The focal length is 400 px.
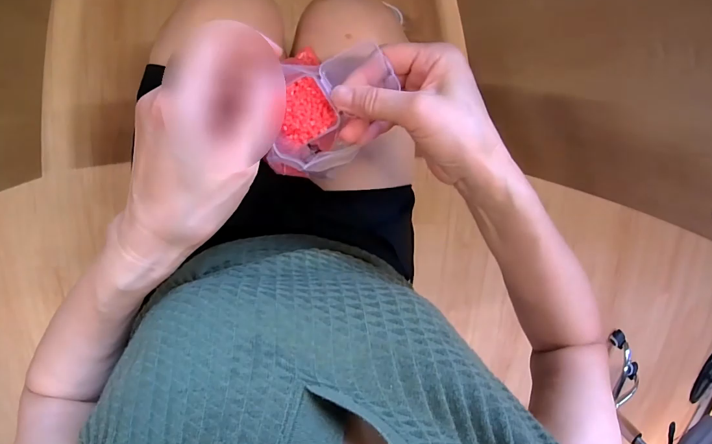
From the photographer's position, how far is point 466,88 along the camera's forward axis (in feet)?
0.798

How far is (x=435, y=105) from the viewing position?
0.235m

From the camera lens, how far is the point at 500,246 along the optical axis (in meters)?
0.296

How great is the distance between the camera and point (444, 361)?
218 millimetres

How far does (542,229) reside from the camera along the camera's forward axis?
274 mm

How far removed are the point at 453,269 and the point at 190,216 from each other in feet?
2.635

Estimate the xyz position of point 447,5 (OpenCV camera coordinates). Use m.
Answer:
(0.209, -0.444, 0.728)

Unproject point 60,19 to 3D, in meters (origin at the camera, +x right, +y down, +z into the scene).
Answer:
(-0.551, -0.417, 0.545)

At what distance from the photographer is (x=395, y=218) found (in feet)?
1.493

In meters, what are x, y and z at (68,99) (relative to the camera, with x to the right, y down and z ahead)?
(-0.532, -0.245, 0.590)

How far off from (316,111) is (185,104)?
113 millimetres

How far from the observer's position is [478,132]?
0.241 meters

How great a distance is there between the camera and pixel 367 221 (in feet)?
1.403

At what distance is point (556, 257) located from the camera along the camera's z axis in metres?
0.282
